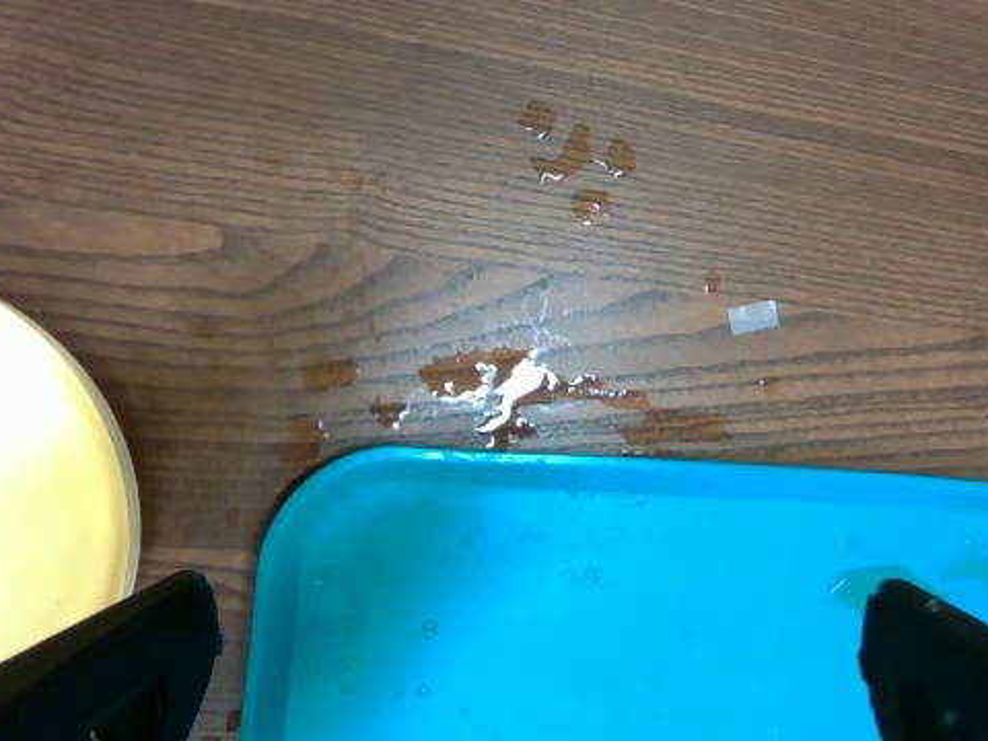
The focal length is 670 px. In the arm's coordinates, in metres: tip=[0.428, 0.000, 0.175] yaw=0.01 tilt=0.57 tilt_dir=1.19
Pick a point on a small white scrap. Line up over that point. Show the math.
Small white scrap: pixel (754, 320)
Going straight down, the gripper lands at: (430, 486)
Offset right in the image ≈ 0.148 m
Offset up in the image ≈ 0.074 m
Image right, in the arm's axes = (cos(yaw), sin(yaw)) = (cos(0.01), sin(0.01)) = (1.000, 0.010)
Image up, in the arm's axes = (-sin(yaw), cos(yaw)) = (-0.010, 1.000)
Move = offset right * image right + offset up * image up = 0.148 * (1.000, 0.010) + 0.074 * (-0.010, 1.000) = (0.147, 0.075) m
Target = tip + move = (0.428, 0.000) + (0.147, 0.075) = (0.575, 0.075) m
Length of the move = sqrt(0.147^2 + 0.075^2) = 0.165 m
Lined up before the move (within 0.02 m)? 0.165 >= 0.02, so no
